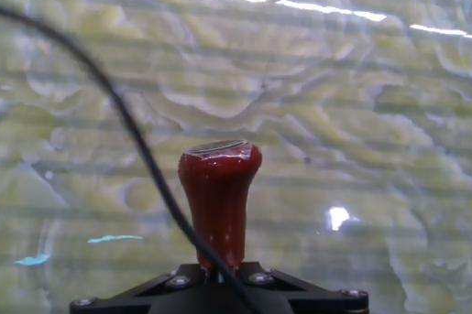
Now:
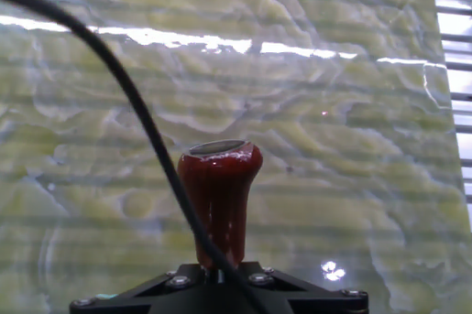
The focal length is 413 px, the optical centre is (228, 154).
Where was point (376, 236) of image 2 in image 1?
[396, 235]
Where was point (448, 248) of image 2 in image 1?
out of view
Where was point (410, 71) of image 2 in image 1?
[450, 49]
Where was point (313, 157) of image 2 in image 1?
[335, 146]
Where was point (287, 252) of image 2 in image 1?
[300, 250]
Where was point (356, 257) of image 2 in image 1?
[374, 257]
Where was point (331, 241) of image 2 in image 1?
[348, 239]
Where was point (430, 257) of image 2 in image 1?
[452, 259]
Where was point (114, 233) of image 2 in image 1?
[117, 227]
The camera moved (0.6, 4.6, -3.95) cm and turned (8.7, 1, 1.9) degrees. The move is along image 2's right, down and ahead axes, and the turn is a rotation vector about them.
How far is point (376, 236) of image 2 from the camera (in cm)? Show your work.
In image 1: (396, 235)
Lens distortion: small
Corrected for the turn = (396, 235) rotated by (-8.7, -1, -1.9) degrees = (398, 296)
Parallax in y = 296 - 236 = 60 px
Pixels from centre = 296 - 154 = 142 px
Depth = (focal length * move down - pixels from centre * move ahead) / parallax = (413 * 4.6 - 142 * (-3.95)) / 60 = (1899.8 - (-560.9)) / 60 = 2460.7 / 60 = 41.0 cm
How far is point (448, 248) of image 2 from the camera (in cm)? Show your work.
In image 1: out of view, so can't triangulate
Depth by eye ~ 41.2 cm
